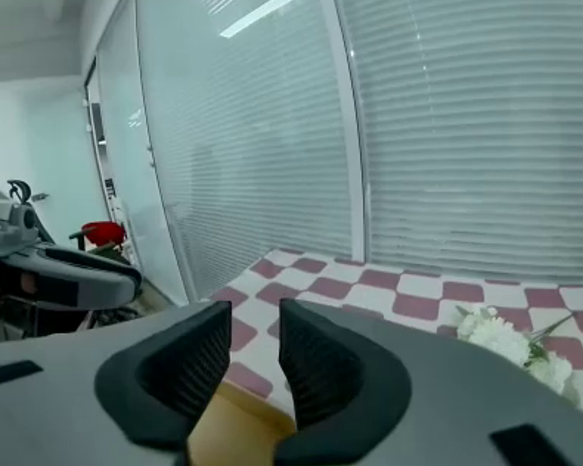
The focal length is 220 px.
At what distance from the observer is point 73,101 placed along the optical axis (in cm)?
163.0

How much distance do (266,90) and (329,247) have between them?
0.477 metres

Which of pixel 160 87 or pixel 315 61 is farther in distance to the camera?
pixel 160 87

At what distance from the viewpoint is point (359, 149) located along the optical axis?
18.41 inches

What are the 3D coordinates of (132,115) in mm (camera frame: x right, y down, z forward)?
(-992, -710, 1039)

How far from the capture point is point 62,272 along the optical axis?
4.17 inches

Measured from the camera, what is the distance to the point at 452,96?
13.47 inches

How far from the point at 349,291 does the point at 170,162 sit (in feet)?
3.155

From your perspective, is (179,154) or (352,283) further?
(179,154)

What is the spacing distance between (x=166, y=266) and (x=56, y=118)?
2457 mm

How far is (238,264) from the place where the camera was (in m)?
0.902

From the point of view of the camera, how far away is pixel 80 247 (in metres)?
1.345

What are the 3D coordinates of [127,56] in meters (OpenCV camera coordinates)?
(-1.002, -1.072, 0.868)

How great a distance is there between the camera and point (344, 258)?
1.951 ft

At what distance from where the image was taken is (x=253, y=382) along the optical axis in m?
0.291

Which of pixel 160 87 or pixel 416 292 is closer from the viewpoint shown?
pixel 416 292

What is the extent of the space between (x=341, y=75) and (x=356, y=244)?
1.307 ft
